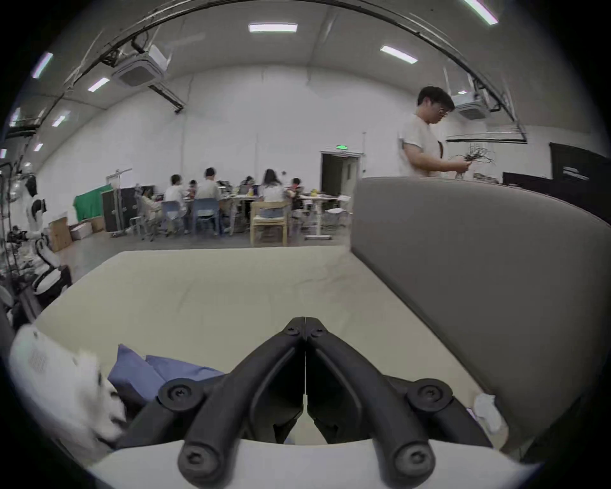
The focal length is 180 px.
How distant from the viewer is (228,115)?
15.198ft

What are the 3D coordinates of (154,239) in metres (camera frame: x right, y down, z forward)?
(-3.272, -0.111, 3.060)

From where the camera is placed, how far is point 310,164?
568.1 centimetres

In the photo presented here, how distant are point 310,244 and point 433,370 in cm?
271.3

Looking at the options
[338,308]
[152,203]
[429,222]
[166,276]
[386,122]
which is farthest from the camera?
[386,122]

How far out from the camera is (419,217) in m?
0.593

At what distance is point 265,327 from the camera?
55.8 cm

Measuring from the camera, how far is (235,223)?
13.030 ft

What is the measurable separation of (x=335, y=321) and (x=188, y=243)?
10.734 ft

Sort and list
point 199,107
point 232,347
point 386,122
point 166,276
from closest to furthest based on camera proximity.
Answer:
1. point 232,347
2. point 166,276
3. point 199,107
4. point 386,122

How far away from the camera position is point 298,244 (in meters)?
3.075

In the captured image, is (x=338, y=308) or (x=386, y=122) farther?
(x=386, y=122)

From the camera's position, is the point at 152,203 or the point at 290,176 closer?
the point at 152,203

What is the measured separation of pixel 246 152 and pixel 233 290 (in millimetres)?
5681

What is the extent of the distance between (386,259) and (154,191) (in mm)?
7361

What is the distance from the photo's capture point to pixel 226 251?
122.4 cm

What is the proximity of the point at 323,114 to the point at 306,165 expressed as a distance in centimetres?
197.0

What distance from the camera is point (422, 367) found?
370 mm

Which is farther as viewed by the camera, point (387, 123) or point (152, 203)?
point (387, 123)

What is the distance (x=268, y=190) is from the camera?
267.6 centimetres

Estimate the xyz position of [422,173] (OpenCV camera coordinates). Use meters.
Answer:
(0.774, -0.476, 0.979)

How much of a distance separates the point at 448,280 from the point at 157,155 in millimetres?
7724

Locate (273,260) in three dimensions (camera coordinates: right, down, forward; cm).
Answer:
(-19.4, 9.7, 109.2)
